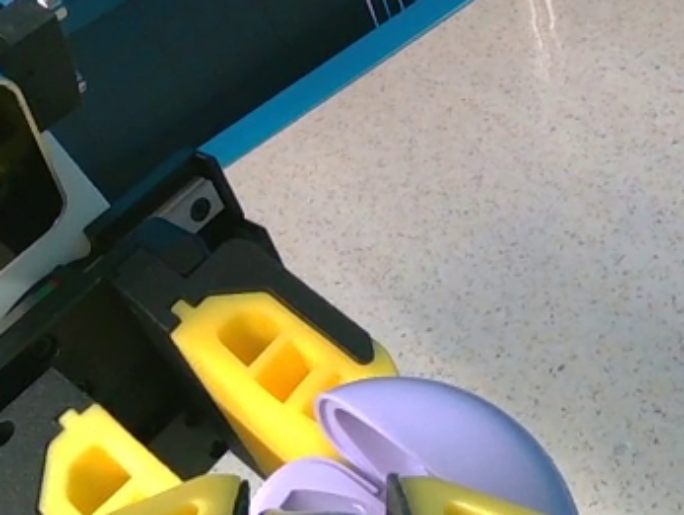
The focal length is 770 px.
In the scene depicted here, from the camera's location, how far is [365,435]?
0.122m

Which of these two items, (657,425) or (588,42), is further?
(588,42)

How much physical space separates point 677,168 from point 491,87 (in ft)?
0.642

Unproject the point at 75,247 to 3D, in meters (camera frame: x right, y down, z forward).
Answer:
(-0.060, -0.002, 0.172)

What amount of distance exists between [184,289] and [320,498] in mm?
55

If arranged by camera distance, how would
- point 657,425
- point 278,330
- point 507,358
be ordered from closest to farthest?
point 278,330 < point 657,425 < point 507,358

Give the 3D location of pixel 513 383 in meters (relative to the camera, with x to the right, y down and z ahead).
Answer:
(0.108, 0.080, 0.499)

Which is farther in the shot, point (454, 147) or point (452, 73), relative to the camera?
point (452, 73)

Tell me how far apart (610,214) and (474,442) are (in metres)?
0.485

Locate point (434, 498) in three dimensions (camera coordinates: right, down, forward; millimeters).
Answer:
(10, 25, 83)

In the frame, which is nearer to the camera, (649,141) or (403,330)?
(403,330)

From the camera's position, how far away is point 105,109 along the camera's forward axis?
74.8 centimetres

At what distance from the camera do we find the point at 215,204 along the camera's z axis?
0.606ft

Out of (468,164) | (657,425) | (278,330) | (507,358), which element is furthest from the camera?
(468,164)

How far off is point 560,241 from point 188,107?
0.418 m

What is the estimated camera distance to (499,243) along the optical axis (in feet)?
1.906

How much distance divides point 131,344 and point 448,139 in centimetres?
54.2

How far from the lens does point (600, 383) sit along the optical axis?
0.480 metres

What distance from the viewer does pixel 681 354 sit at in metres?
0.477

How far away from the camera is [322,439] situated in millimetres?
134

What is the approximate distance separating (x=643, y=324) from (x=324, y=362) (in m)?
0.404

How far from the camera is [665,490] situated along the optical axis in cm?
42.7

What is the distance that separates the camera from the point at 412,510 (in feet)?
0.259
